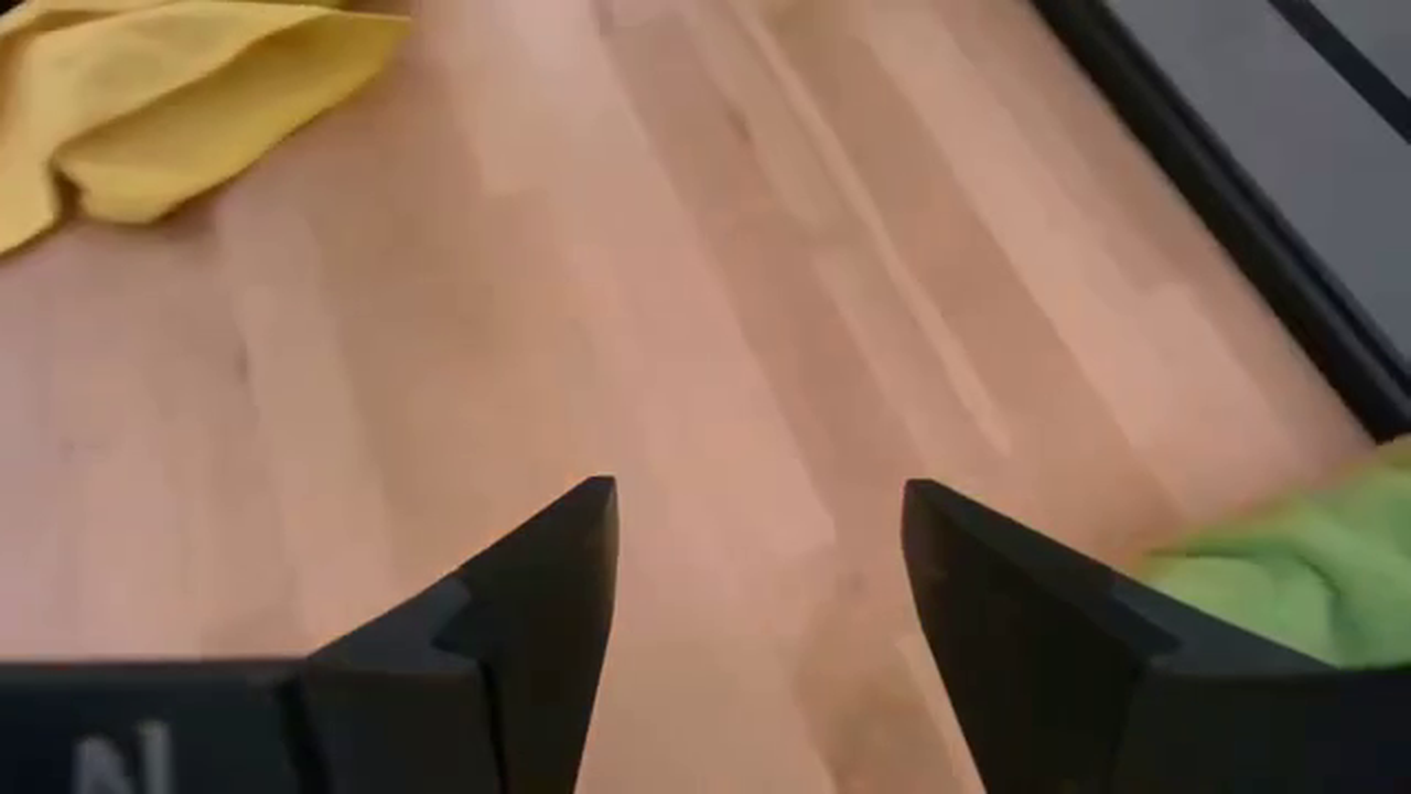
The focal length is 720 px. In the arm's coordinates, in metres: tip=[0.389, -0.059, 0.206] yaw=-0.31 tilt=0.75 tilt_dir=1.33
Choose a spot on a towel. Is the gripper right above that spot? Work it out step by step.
Towel: at (1295, 572)
Going straight down, the gripper lands at: (761, 630)
Gap right in the image ≈ 0.188 m
Gap up in the image ≈ 0.013 m
Image right, in the arm's axes = (cos(yaw), sin(yaw)) = (cos(-0.31), sin(-0.31)) = (0.952, -0.305)
Image up, in the arm's axes = (-sin(yaw), cos(yaw)) = (0.305, 0.952)
Move = gap right × image right + gap up × image up = 0.188 × (0.952, -0.305) + 0.013 × (0.305, 0.952) = (0.183, -0.045) m
Goal = tip + move = (0.389, -0.059) + (0.183, -0.045) = (0.572, -0.104) m
Length of the move = √(0.183² + (-0.045)²) = 0.188 m
Lined up (within 0.02 m)? 0.188 ≥ 0.02, so no
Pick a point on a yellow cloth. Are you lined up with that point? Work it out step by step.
Yellow cloth: at (159, 89)
Going straight down, the gripper lands at: (761, 630)
Gap right in the image ≈ -0.310 m
Gap up in the image ≈ 0.270 m
Image right, in the arm's axes = (cos(yaw), sin(yaw)) = (cos(-0.31), sin(-0.31)) = (0.952, -0.305)
Image up, in the arm's axes = (-sin(yaw), cos(yaw)) = (0.305, 0.952)
Move = gap right × image right + gap up × image up = -0.310 × (0.952, -0.305) + 0.270 × (0.305, 0.952) = (-0.213, 0.352) m
Goal = tip + move = (0.389, -0.059) + (-0.213, 0.352) = (0.176, 0.293) m
Length of the move = √((-0.213)² + 0.352²) = 0.411 m
Lined up (within 0.02 m)? 0.411 ≥ 0.02, so no
